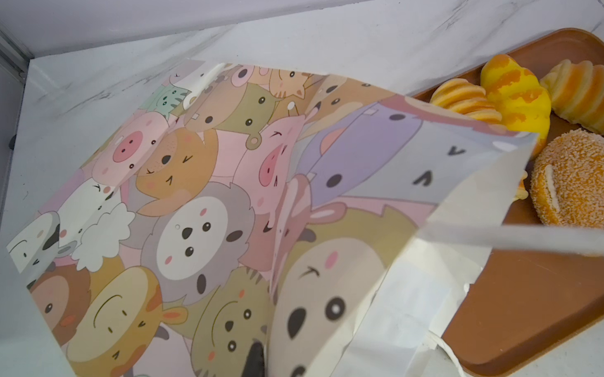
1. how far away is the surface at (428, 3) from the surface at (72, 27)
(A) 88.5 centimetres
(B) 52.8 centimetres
B
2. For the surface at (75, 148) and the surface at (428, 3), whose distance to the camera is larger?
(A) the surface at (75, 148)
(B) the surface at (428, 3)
B
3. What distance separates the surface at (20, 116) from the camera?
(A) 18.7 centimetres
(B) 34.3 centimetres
B
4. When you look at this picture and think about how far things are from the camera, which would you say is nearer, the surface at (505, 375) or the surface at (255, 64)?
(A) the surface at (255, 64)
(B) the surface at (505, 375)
B
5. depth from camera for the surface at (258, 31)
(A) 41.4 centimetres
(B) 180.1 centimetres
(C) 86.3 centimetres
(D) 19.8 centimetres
A
